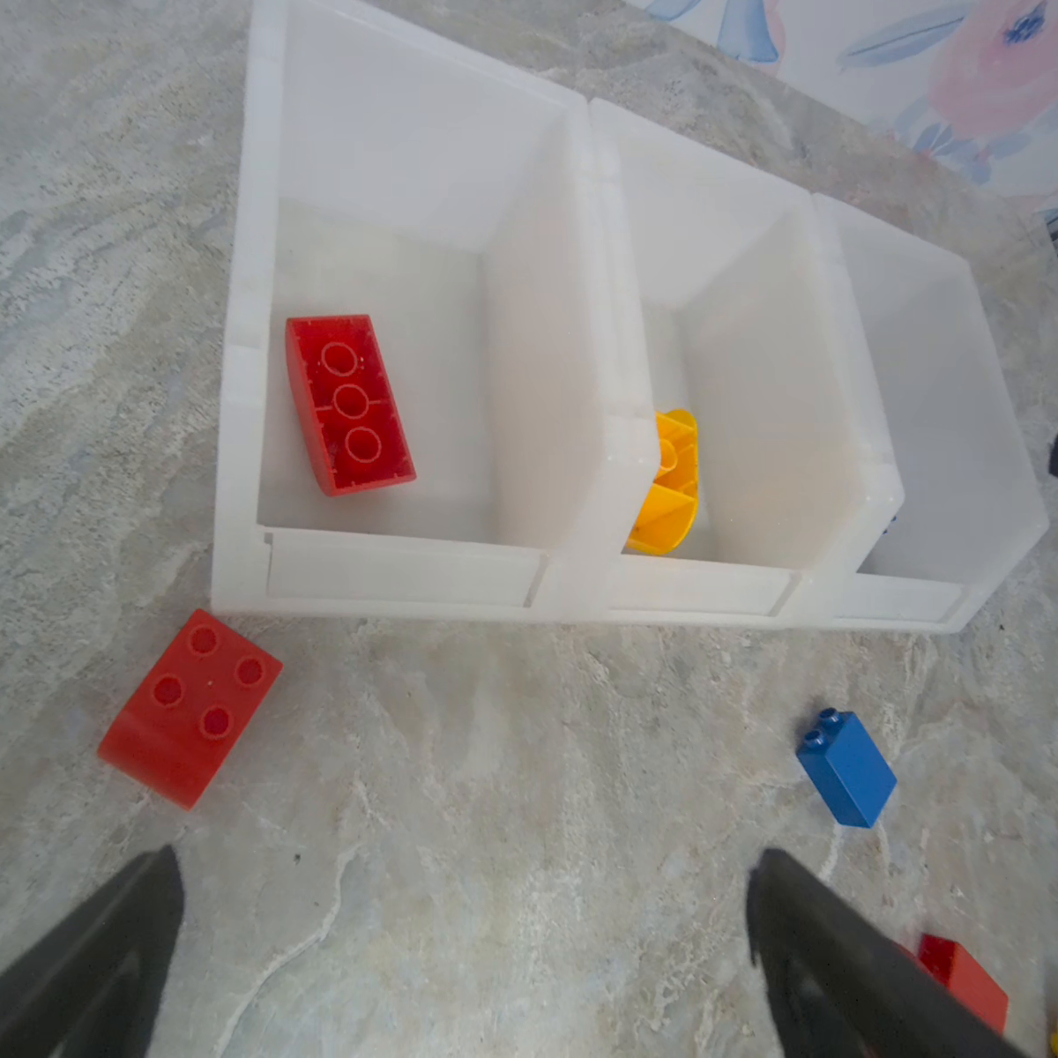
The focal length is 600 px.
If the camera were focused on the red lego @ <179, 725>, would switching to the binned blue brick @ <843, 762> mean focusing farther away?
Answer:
yes
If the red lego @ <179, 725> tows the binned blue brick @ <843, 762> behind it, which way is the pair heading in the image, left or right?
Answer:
left
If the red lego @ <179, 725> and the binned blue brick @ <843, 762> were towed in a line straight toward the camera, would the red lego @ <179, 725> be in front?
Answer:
yes
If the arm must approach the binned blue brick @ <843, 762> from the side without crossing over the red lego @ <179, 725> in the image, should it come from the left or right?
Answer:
right
